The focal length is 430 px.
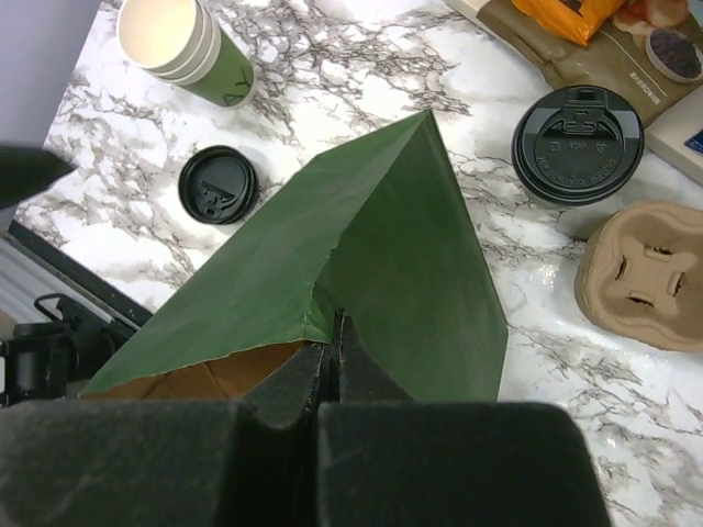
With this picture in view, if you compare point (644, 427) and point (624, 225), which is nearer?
point (624, 225)

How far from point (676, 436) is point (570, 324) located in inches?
5.14

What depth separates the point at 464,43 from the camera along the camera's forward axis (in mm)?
455

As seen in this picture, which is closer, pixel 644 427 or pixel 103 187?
pixel 644 427

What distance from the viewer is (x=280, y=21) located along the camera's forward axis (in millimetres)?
521

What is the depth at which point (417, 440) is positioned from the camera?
3.2 centimetres

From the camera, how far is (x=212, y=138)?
54.2cm

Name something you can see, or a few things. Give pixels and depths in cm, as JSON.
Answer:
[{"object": "green bag", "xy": [385, 253], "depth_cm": 18.9}, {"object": "cup", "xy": [181, 45], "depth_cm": 39.1}, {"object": "table", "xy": [331, 66], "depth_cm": 49.9}]

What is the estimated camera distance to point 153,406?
0.035 metres

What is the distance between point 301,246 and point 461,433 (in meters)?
0.145

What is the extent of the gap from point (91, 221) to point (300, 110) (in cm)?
33.7

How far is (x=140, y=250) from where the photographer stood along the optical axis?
1.865 ft

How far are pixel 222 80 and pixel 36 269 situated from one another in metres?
0.411

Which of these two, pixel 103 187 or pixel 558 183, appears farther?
pixel 103 187

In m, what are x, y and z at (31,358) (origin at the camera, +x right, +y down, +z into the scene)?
(-0.335, 0.096, 0.441)

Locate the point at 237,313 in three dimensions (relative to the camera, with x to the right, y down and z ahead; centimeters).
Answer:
(-4.1, 1.7, 15.0)

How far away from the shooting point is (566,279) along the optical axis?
1.370ft

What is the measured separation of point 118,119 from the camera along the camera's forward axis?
58.8cm
